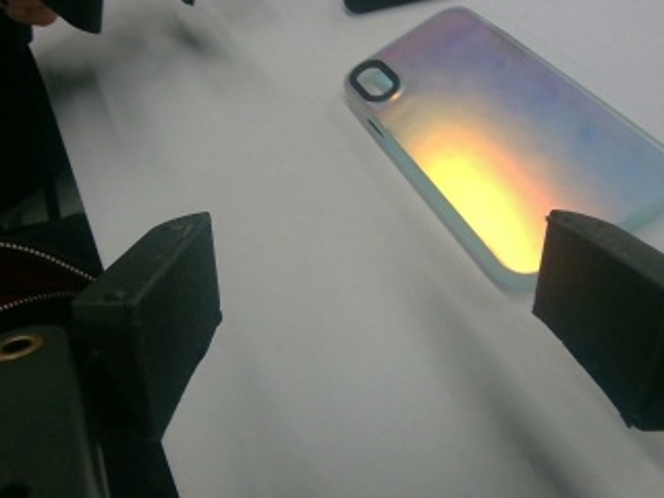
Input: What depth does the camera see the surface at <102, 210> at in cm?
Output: 25.6
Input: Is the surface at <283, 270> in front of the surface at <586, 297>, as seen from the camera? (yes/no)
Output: no
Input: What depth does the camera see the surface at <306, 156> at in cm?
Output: 22.3
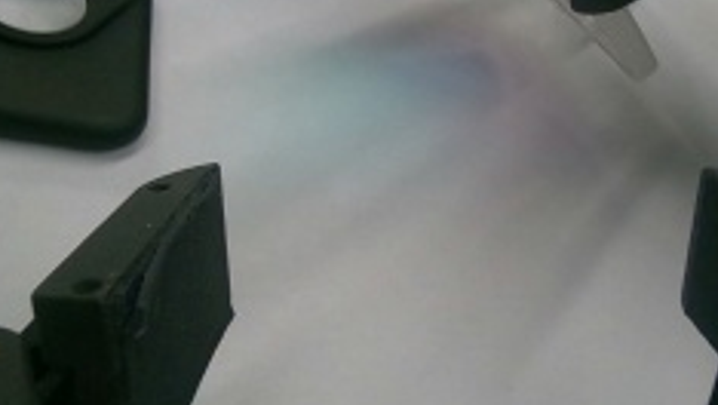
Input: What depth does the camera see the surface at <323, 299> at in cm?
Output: 19.3
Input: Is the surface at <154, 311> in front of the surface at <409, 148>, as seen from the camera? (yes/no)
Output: yes
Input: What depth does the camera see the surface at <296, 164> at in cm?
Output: 21.4
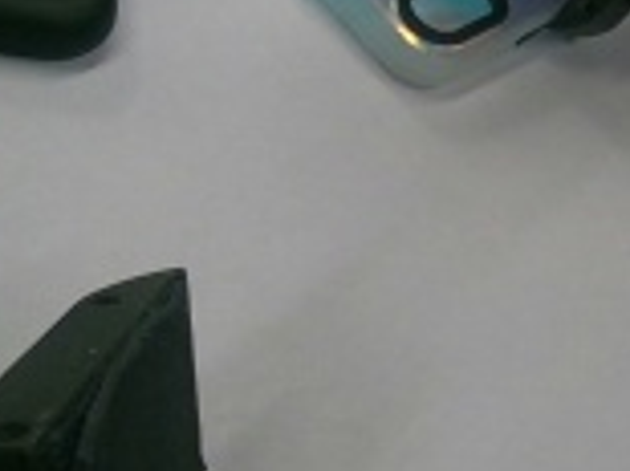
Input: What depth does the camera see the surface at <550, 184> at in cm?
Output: 20.6
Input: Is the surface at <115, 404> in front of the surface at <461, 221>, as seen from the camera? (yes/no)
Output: yes
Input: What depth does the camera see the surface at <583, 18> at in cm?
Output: 22.0
